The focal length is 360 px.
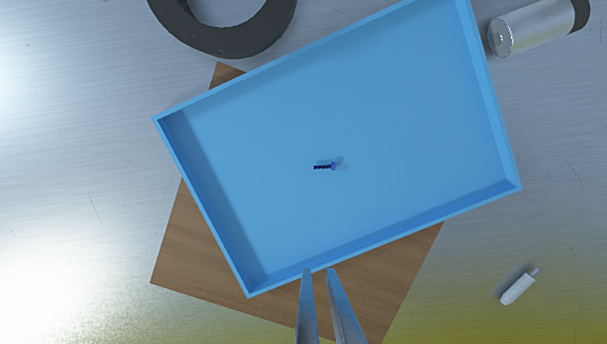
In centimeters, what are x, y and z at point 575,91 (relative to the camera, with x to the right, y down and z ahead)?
(24.3, -7.2, 33.0)

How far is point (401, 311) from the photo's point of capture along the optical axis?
375 millimetres

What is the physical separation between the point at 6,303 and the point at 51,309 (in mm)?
45

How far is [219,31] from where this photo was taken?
259 millimetres

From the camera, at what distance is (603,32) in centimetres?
32.0

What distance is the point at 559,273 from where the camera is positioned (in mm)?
373

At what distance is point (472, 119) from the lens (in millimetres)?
328

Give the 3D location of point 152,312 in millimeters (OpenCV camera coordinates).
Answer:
(-158, 148, 363)

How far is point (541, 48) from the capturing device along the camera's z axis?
1.050 ft

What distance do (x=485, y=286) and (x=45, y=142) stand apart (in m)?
0.453

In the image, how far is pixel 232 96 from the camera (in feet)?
1.029

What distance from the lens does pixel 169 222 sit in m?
0.341
